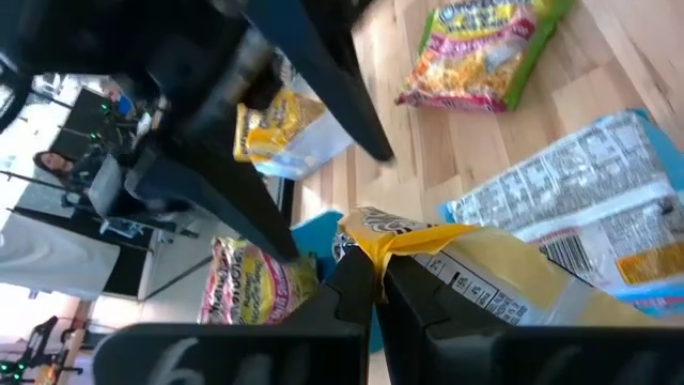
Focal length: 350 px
Q: Checking: how far is the point at (66, 277) from my camera right now? Use a full sentence.
A: In camera coordinates, the point at (66, 277) has a depth of 338.2 centimetres.
Q: Which is more close to camera, the point at (193, 121) or the point at (79, 118)? Use a full sentence.
A: The point at (193, 121) and the point at (79, 118) differ in depth, and the closer of them is the point at (193, 121).
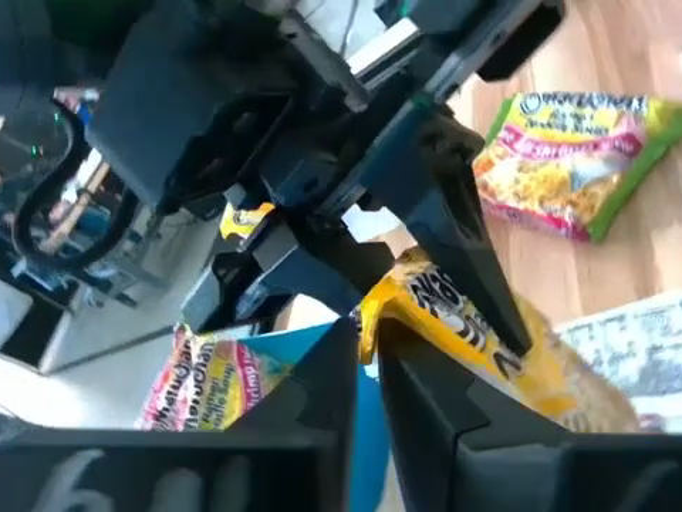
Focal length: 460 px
Q: Checking: how far is the point at (169, 33) from my camera right now? Use a full sentence.
A: In camera coordinates, the point at (169, 33) has a depth of 12.2 centimetres.
Q: Which is more close to camera, the point at (361, 249) or the point at (222, 181)? Use a full sentence.
A: The point at (361, 249) and the point at (222, 181) differ in depth, and the closer of them is the point at (222, 181).
